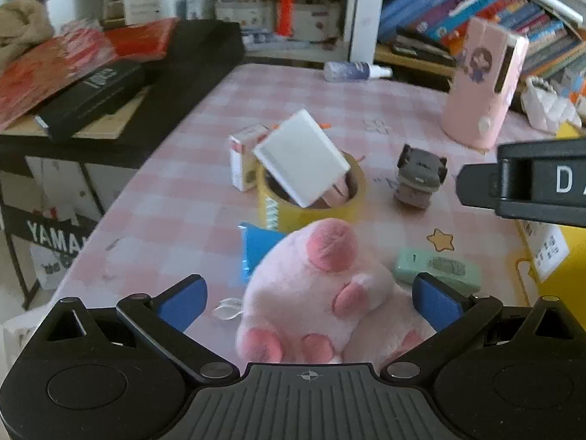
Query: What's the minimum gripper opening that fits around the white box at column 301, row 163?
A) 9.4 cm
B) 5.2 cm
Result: B
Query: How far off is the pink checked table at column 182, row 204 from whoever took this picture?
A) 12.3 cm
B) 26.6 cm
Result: B
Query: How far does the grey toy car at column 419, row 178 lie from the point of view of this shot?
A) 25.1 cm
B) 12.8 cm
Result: A
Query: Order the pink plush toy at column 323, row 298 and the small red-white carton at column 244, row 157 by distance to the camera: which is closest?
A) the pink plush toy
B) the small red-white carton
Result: A
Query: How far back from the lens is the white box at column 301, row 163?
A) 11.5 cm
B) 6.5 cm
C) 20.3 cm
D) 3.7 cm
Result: C
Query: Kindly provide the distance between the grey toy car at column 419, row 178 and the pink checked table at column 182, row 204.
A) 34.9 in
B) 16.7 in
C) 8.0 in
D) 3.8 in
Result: C
